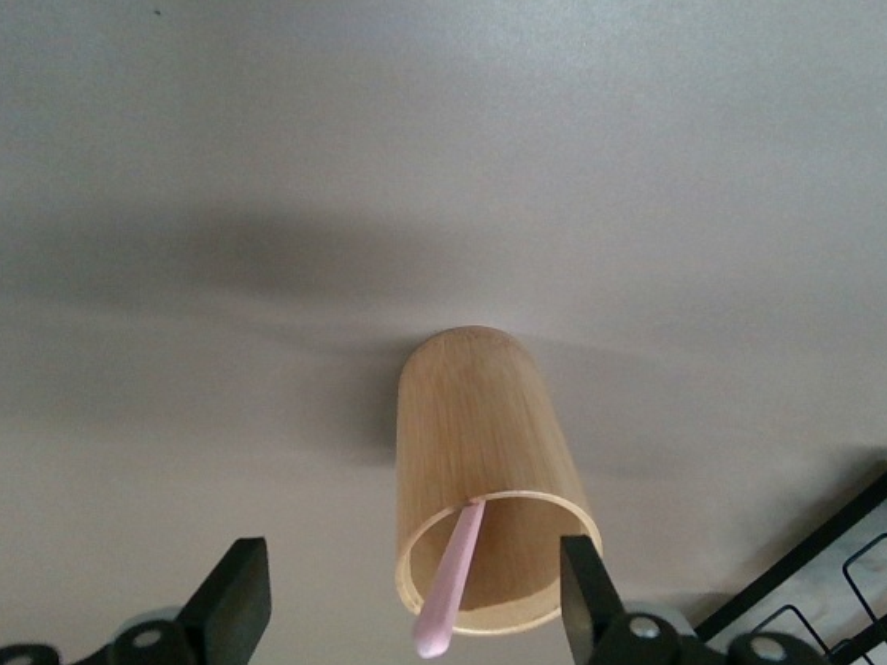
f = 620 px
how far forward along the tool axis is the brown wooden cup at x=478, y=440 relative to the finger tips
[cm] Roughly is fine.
8

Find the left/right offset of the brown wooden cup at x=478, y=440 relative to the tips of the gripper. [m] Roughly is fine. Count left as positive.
-0.02

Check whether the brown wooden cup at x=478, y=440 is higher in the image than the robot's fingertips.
Yes.

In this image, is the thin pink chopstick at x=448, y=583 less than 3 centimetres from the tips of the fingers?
Yes.

